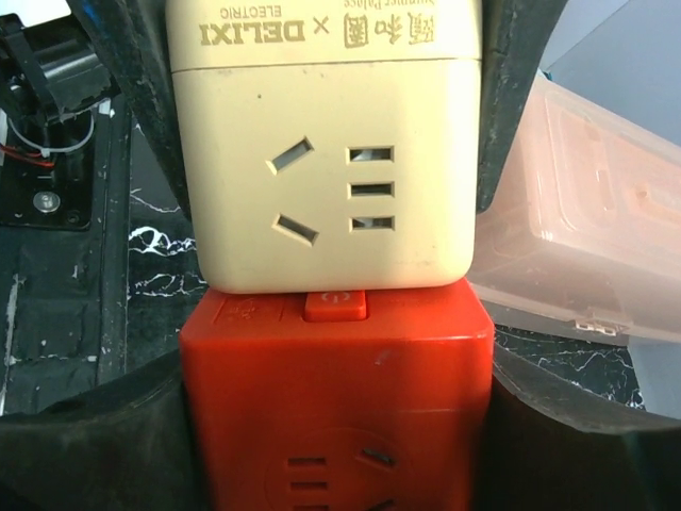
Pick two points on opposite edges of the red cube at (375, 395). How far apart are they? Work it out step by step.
Real size ≈ 5.6 cm
Edges: (188, 395), (490, 395)
Size in the image = 490 − 188 = 302 px
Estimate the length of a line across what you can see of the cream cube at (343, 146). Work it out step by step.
Real size ≈ 5.3 cm
Edges: (183, 146), (477, 146)
Size in the image = 477 − 183 = 294 px
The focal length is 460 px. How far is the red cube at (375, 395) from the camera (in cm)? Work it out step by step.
Distance from the camera = focal length × real size ÷ size in the image = 460 × 5.6 ÷ 302 = 8.5 cm
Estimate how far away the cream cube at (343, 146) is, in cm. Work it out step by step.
Distance from the camera = focal length × real size ÷ size in the image = 460 × 5.3 ÷ 294 = 8.3 cm
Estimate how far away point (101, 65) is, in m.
0.336
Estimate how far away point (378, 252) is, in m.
0.087
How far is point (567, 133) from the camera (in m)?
0.426
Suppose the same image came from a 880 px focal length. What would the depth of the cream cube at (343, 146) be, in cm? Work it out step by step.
Distance from the camera = focal length × real size ÷ size in the image = 880 × 5.3 ÷ 294 = 15.9 cm
